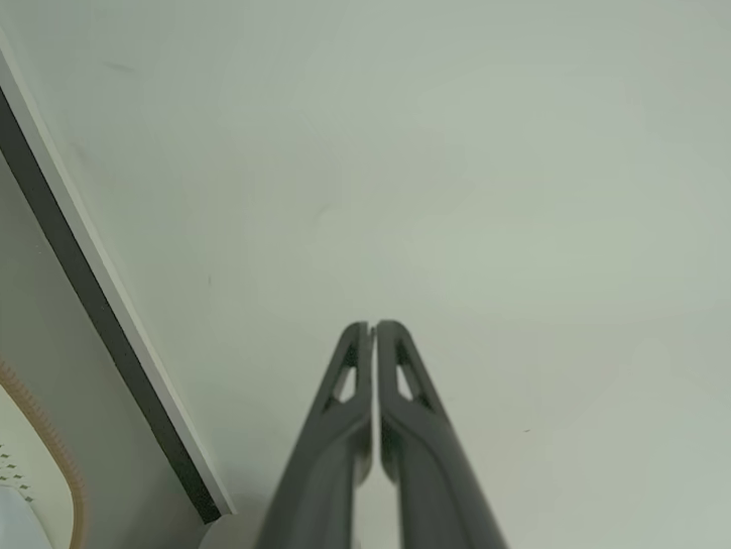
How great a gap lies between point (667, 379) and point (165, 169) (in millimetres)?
736

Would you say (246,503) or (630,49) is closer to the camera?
(630,49)

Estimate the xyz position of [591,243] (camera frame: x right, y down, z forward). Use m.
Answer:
(0.280, -0.038, 0.610)

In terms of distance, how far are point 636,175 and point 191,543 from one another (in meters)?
0.787

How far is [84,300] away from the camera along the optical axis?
68.7 cm

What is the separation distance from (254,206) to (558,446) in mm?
585

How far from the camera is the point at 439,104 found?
550 millimetres

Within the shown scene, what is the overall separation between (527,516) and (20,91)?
97.1 centimetres

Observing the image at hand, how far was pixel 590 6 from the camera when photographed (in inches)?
19.64

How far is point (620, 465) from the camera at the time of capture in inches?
30.22

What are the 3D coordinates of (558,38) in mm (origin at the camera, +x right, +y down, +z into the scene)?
(199, -244, 514)

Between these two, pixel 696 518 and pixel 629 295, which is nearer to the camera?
pixel 629 295

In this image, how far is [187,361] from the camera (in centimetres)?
73.3

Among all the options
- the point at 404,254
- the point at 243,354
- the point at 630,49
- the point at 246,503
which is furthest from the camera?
the point at 246,503

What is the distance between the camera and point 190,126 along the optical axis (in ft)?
1.892

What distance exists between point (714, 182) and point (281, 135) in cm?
50.2

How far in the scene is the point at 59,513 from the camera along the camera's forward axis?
1.450ft

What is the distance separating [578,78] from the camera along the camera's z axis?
1.734ft

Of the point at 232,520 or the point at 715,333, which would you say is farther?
the point at 232,520

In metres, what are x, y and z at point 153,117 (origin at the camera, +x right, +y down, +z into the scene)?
(-0.247, -0.183, 0.574)

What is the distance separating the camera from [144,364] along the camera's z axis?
722 millimetres

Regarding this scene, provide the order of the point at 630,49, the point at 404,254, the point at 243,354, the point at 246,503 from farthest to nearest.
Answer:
the point at 246,503 → the point at 243,354 → the point at 404,254 → the point at 630,49

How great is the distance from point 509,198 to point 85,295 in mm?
587
